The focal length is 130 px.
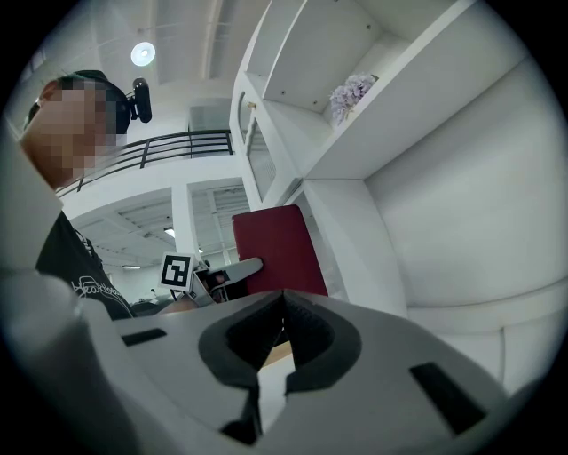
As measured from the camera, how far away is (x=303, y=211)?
43.2 cm

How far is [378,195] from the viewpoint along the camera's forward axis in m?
0.340

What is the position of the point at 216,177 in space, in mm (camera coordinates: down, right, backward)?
(-662, -940, -1673)

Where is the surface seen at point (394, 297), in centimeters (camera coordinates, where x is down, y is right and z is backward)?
(18.8, 28.7, -26.7)

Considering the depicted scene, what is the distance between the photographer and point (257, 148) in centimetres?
42.0

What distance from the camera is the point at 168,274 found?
6.89 inches

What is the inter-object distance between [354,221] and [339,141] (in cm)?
17.5

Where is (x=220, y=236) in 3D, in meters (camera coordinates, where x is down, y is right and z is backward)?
(0.303, -1.693, -3.349)

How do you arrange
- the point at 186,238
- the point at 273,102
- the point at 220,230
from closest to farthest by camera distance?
the point at 273,102, the point at 186,238, the point at 220,230

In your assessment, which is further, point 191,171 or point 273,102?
point 191,171

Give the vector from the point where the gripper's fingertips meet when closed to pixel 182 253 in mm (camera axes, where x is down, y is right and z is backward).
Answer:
(-4, -168, -89)

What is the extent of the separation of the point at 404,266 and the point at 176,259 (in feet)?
1.763

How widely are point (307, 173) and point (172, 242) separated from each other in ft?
15.226

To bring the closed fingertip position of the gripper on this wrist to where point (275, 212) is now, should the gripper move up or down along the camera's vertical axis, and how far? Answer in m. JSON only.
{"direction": "up", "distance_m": 0.079}

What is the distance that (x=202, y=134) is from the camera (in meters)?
2.116

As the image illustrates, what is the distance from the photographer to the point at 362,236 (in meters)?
0.277

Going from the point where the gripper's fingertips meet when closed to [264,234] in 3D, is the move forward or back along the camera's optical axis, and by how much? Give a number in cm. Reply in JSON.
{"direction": "forward", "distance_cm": 15.8}

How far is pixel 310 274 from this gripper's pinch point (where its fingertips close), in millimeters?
167

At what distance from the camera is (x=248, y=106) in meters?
0.333

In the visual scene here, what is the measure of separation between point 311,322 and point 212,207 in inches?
109.94

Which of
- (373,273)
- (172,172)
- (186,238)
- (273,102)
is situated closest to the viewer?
(373,273)

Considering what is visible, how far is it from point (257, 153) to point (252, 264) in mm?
373

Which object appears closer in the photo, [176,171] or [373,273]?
[373,273]

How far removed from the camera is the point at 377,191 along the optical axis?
34.0 cm

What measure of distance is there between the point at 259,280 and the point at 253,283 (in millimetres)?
14

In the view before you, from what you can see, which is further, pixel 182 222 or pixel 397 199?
pixel 182 222

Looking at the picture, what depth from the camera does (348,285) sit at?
0.222m
